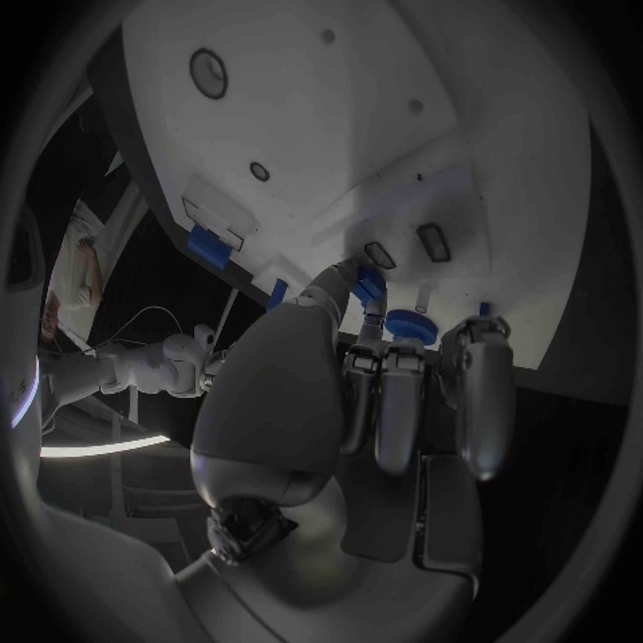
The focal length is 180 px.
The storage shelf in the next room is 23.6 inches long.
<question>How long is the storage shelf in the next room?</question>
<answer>23.6 inches</answer>
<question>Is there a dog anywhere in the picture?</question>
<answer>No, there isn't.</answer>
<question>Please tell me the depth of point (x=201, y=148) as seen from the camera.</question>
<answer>~76 mm</answer>
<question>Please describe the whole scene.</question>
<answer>A grey robotic hand reaches towards a large pale panel that has several dark-rimmed openings and blue parts along its lower side. Another robot arm is at the left, and a person in a light top is partly visible behind it. The view is dim and rounded, with dark edges.</answer>
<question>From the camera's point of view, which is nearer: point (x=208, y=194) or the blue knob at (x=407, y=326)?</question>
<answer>Point (x=208, y=194)</answer>
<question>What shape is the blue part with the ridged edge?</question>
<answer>Round, like a disc.</answer>
